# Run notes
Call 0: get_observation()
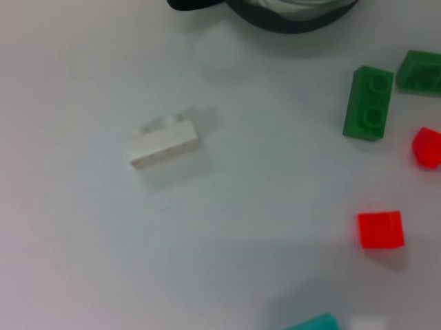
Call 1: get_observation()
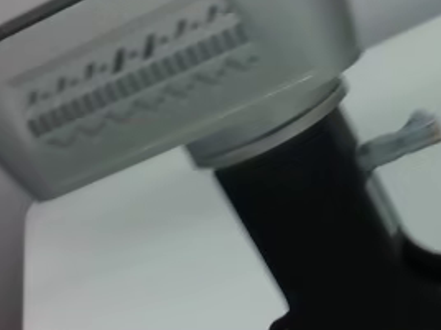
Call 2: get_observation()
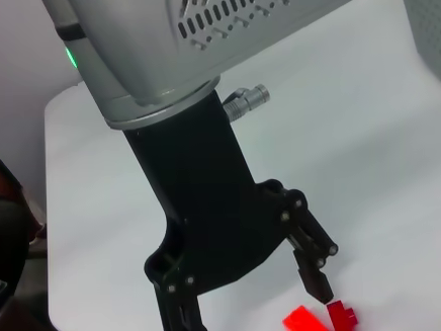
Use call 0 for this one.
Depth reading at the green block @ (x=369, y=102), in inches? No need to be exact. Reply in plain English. The green block @ (x=369, y=102) has a depth from the camera of 8 inches.
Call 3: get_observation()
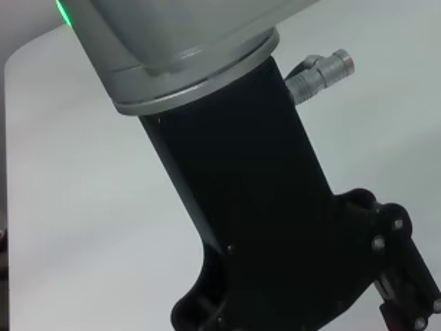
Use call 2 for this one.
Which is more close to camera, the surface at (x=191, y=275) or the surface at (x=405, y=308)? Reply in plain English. Checking the surface at (x=191, y=275) against the surface at (x=405, y=308), the one with less depth is the surface at (x=191, y=275).
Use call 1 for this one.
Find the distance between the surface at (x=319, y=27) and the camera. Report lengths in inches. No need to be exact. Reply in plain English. The camera is separated from the surface at (x=319, y=27) by 10 inches.
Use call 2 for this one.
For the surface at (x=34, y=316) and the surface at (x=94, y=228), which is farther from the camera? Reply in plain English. Depth comparison of the surface at (x=34, y=316) and the surface at (x=94, y=228): the farther is the surface at (x=34, y=316).
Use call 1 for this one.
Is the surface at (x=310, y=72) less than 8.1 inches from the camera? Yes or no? no
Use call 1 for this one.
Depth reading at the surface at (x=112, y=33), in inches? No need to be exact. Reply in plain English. The z-distance from the camera to the surface at (x=112, y=33) is 10 inches.
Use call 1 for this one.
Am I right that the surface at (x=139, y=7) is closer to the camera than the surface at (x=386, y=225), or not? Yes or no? yes
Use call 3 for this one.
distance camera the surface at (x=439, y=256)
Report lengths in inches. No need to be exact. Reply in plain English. The picture puts the surface at (x=439, y=256) at a depth of 15 inches.
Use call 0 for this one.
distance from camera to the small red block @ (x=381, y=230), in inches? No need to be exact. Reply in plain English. The small red block @ (x=381, y=230) lies at roughly 7 inches from the camera.
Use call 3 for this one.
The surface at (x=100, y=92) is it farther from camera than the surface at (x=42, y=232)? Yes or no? yes
